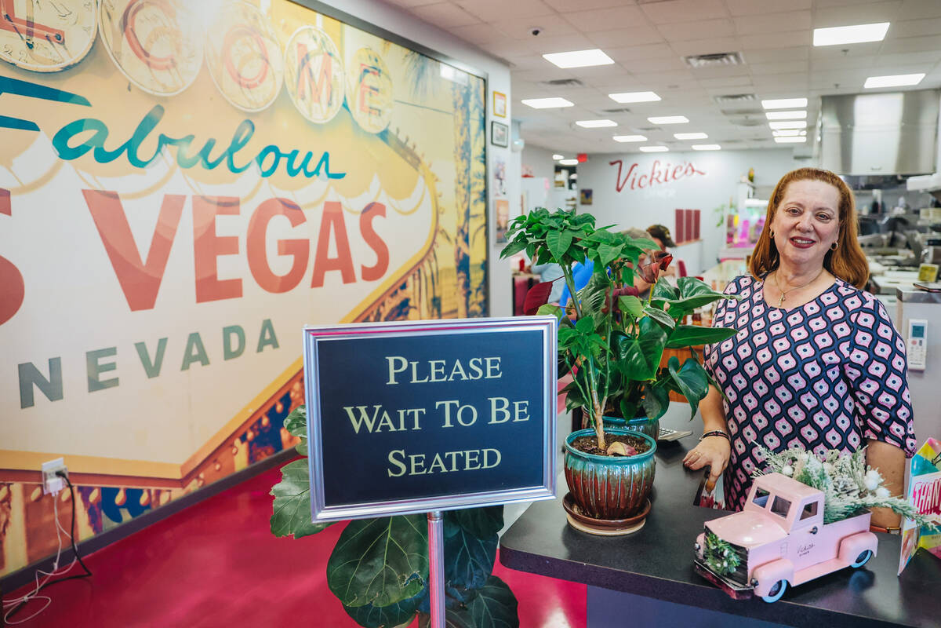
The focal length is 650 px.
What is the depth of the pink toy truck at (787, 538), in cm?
104.1
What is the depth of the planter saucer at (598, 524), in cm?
120.6
